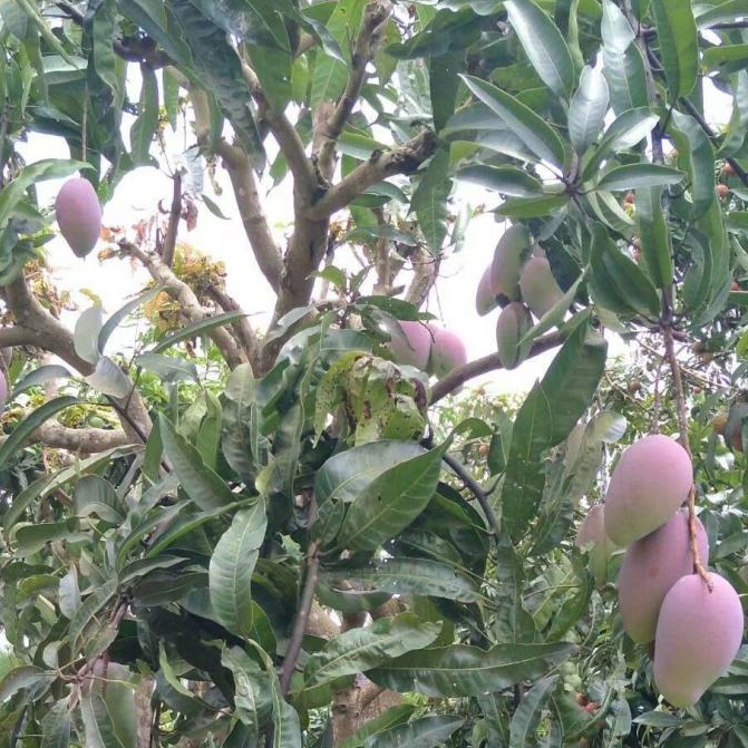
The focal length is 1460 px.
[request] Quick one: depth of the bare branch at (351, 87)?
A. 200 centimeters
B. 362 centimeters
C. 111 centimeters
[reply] A.
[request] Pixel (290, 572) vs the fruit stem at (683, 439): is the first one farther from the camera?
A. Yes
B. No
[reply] A.
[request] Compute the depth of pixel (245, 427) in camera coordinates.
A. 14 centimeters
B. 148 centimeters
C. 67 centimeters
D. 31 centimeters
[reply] B.
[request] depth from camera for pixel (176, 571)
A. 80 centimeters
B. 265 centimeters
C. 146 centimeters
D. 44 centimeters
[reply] C.
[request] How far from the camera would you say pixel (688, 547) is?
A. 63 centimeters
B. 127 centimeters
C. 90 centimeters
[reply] B.
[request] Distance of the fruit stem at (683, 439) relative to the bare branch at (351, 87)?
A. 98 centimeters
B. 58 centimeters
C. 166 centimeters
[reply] A.
